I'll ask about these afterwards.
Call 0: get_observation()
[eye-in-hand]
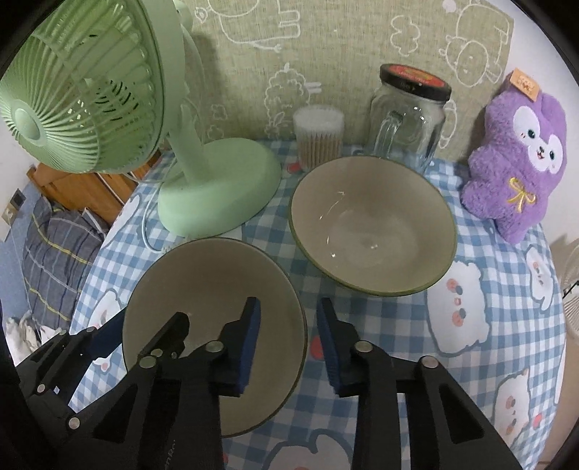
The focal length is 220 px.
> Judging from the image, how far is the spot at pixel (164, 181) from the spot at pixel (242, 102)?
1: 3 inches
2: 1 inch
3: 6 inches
3: 6 inches
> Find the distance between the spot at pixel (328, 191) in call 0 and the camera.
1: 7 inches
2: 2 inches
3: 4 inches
1: 7 inches
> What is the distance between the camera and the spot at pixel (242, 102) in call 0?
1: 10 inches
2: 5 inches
1: 10 inches
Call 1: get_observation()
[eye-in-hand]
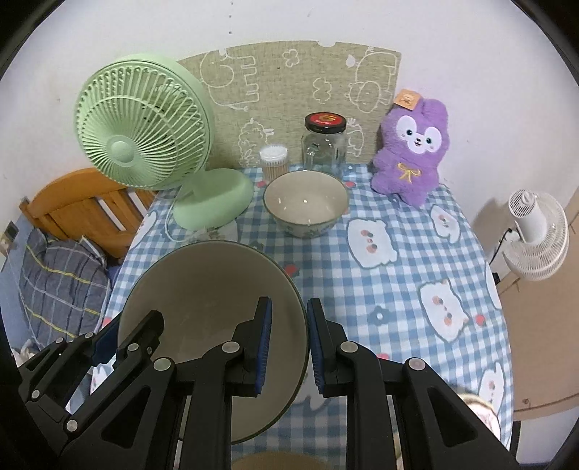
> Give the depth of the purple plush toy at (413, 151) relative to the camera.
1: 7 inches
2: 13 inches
2: 13 inches
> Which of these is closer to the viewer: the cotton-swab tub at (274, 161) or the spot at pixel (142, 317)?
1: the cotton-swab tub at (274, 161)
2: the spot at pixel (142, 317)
2: the spot at pixel (142, 317)
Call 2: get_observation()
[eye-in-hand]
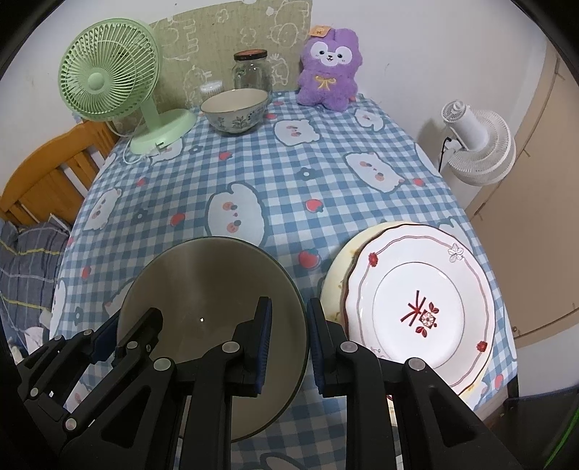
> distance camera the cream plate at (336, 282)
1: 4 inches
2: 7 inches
2: 7 inches
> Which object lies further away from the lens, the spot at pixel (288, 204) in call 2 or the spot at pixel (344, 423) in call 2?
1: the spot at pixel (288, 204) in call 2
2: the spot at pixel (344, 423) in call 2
1: the spot at pixel (288, 204) in call 2
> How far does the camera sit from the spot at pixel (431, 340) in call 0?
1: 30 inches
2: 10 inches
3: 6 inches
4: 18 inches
3: 6 inches
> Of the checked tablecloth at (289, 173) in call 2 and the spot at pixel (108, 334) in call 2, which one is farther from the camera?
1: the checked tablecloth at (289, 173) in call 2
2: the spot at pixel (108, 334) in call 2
1: the checked tablecloth at (289, 173) in call 2
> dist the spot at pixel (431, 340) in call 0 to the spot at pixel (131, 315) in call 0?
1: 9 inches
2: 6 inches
1: 9 inches
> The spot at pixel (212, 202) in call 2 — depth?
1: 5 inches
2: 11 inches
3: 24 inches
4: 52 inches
2: 11 inches
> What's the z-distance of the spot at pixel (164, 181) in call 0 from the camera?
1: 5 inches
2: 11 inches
2: 11 inches
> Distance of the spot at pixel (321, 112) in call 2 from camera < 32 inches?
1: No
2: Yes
2: Yes
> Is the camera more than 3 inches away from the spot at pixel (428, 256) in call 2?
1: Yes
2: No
1: Yes
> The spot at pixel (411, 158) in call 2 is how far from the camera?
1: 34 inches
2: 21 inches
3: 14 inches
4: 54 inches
3: 14 inches
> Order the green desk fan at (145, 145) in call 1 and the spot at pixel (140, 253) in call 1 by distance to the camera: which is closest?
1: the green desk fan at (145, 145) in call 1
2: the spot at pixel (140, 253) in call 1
1: the green desk fan at (145, 145) in call 1
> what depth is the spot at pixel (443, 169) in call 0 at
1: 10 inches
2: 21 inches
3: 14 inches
1: 10 inches
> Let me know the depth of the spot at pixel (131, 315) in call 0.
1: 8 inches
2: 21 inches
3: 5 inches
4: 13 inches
3: 5 inches
